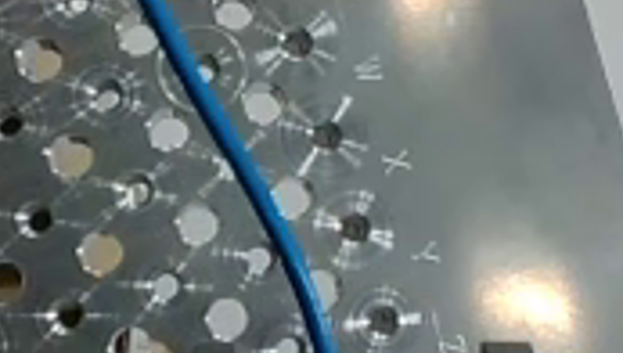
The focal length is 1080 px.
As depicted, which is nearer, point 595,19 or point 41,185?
point 41,185

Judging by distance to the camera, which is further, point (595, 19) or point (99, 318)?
point (595, 19)

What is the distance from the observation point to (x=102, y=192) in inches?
8.53

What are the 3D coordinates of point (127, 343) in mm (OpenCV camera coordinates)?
(-36, 33, 213)

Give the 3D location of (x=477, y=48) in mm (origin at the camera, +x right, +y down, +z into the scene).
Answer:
(35, -27, 229)

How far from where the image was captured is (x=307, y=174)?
22.2cm

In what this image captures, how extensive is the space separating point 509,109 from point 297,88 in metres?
0.045

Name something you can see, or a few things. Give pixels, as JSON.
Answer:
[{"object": "blue cable", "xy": [196, 73]}]

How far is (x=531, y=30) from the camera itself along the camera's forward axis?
231 mm

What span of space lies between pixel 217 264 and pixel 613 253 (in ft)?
0.273

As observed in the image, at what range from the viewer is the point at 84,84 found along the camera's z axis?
219 millimetres

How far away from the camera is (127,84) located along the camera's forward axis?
0.220 meters

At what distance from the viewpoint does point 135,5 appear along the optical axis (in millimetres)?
222

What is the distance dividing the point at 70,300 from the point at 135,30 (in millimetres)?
55

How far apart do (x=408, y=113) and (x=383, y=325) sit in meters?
0.044

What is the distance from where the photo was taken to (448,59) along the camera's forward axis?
8.98 inches

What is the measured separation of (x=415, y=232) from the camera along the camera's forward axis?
0.731 ft
